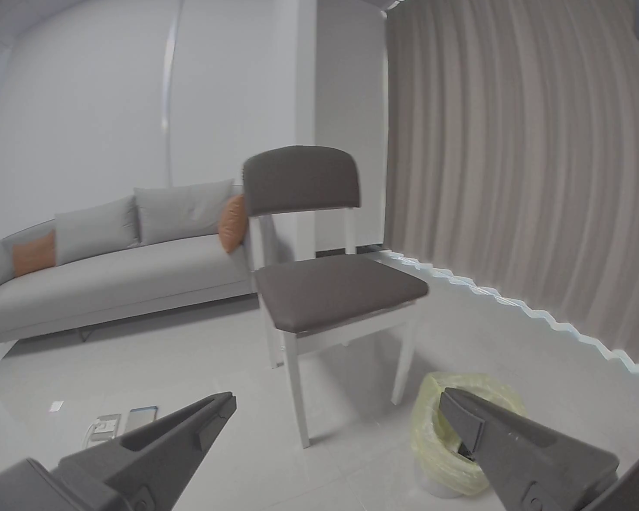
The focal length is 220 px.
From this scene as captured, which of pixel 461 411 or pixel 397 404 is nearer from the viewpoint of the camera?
pixel 461 411

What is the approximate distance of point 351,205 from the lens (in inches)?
30.18

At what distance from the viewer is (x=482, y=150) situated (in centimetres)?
133.8

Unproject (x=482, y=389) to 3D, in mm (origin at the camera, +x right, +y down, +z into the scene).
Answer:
(381, 304, 386)

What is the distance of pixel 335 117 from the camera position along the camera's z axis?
6.457 feet

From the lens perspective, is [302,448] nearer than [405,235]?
Yes

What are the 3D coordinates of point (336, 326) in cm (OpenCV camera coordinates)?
(3.4, 14.0, 43.0)

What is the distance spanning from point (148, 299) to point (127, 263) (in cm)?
22.4

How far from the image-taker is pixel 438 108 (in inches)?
62.02

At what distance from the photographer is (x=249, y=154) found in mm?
1737

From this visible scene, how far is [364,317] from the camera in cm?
45.5

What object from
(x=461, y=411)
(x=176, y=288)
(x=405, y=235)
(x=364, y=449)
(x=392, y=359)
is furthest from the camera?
(x=405, y=235)

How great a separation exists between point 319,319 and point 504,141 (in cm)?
170.7

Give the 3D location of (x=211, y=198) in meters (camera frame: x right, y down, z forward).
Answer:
(-0.747, -0.409, 1.477)

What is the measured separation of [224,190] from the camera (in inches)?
59.62

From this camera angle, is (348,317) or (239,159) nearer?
(348,317)

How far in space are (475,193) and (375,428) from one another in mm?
1669

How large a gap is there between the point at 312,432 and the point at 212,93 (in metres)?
2.235

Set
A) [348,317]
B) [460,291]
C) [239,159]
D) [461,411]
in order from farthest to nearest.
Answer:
[239,159] > [460,291] > [348,317] > [461,411]

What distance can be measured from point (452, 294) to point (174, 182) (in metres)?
2.263

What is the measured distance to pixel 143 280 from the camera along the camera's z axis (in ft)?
3.179

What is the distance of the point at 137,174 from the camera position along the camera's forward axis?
146.0 centimetres

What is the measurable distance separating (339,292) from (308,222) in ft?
2.975
